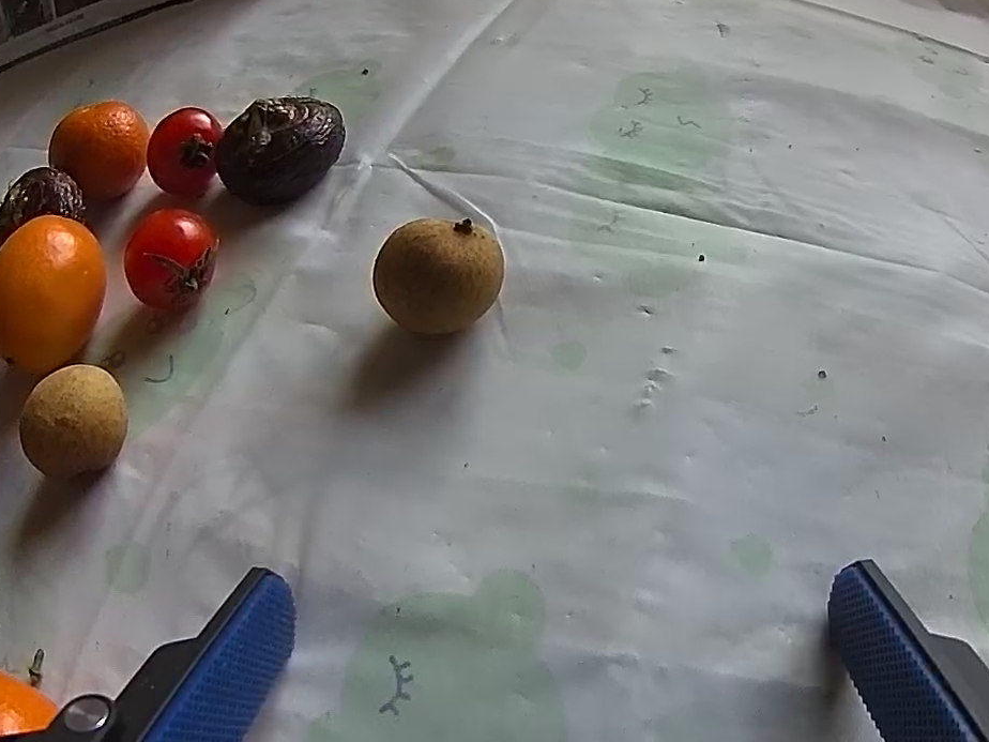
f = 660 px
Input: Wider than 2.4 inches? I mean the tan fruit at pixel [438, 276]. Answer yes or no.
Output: no
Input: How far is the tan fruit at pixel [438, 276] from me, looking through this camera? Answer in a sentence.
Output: From where the picture was taken, the tan fruit at pixel [438, 276] is about 5.3 inches away.
